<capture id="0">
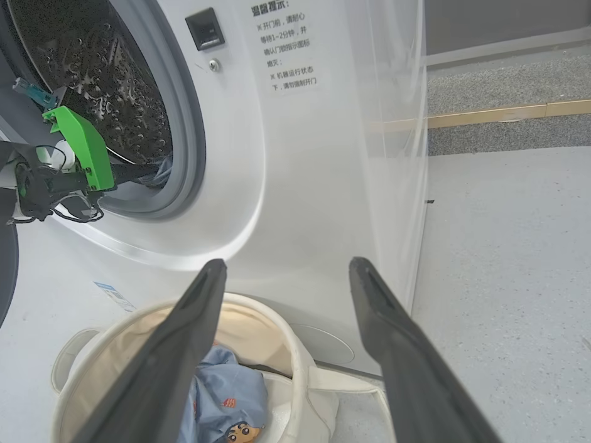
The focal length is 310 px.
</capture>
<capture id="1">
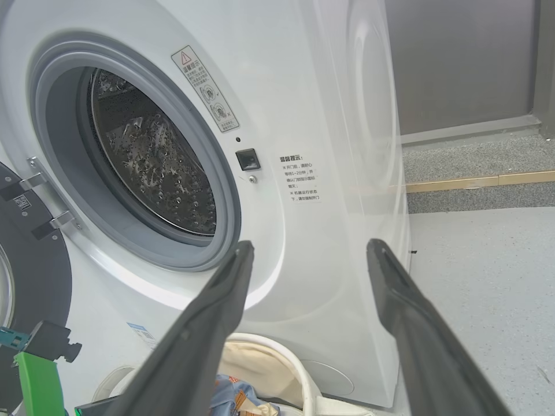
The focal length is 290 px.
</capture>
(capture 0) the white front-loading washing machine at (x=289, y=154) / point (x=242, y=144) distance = 2 inches.
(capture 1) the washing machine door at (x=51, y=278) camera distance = 20 inches.
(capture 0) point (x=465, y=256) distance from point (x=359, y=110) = 20 inches.
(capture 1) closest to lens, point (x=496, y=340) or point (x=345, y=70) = Point (x=345, y=70).
